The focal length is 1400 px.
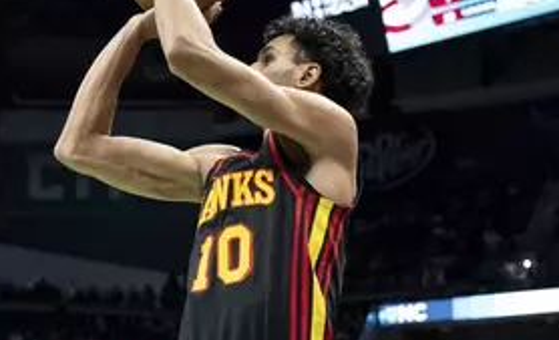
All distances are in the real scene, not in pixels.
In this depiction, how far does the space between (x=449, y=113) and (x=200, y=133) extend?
20.4 ft

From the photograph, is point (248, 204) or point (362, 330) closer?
point (248, 204)

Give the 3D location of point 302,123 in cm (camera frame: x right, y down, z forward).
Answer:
(6, -12, 380)

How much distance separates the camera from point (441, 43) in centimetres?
2901

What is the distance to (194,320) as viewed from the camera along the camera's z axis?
3.80 metres

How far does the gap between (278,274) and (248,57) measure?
98.3 ft

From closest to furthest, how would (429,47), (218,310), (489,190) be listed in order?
(218,310)
(429,47)
(489,190)

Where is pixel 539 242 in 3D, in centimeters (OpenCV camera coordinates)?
(603, 169, 3328)

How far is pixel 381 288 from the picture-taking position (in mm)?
31932

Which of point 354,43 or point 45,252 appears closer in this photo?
point 354,43

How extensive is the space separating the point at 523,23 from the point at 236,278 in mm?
25041

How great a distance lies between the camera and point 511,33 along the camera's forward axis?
32.9m

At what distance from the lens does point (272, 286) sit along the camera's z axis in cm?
372

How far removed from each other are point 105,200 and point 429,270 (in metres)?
8.86

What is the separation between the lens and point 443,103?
3430 centimetres

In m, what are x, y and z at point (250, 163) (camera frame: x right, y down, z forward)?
(-0.08, -0.02, 4.05)

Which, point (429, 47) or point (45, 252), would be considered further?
point (45, 252)

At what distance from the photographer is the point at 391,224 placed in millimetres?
34960

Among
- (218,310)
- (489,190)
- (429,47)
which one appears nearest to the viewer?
(218,310)

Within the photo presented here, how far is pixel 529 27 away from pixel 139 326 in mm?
10938

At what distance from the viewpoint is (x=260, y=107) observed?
3716 millimetres

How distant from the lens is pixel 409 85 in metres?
33.8

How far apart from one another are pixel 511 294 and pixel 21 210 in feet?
42.2
